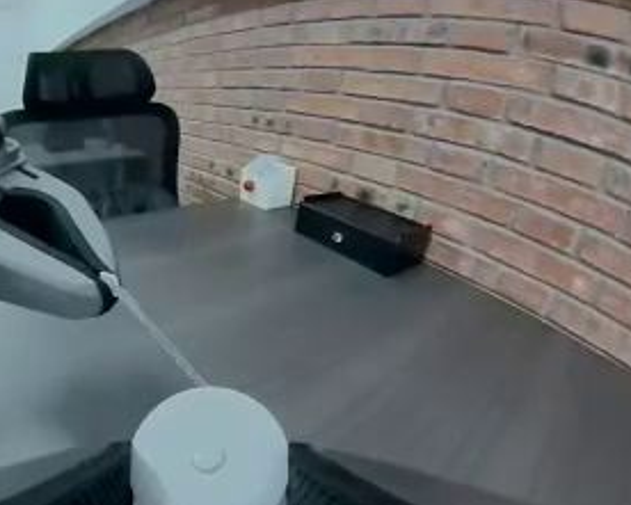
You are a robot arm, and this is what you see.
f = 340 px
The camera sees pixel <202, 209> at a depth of 84 cm.
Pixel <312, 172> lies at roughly 90 cm from the camera.
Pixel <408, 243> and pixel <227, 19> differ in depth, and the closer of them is pixel <408, 243>.
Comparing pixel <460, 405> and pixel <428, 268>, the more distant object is pixel <428, 268>.
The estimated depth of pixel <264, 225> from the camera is 80 cm.
